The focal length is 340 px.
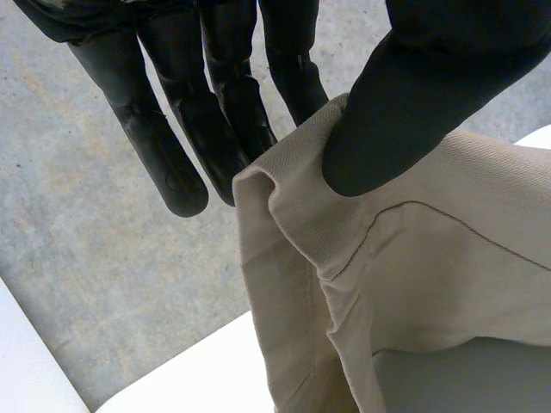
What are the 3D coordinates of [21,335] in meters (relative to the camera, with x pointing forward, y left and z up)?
(0.588, 0.448, -0.221)

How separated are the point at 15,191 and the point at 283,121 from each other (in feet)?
1.746

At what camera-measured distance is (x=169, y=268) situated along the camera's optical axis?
2.218ft

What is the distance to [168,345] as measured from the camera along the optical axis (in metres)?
0.675

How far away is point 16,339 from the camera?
1.869 feet

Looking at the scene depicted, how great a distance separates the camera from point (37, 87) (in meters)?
0.628

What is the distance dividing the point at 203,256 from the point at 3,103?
465 millimetres

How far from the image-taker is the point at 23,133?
2.047 feet

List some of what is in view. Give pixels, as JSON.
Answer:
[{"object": "shorts", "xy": [448, 259]}]

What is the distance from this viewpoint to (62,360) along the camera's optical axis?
2.086 ft

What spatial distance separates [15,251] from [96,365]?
0.866 ft

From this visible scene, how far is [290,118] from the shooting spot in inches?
28.60

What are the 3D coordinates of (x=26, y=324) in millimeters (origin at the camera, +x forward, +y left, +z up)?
(613, 458, -212)

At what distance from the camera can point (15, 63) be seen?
622mm

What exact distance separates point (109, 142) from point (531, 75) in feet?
3.318
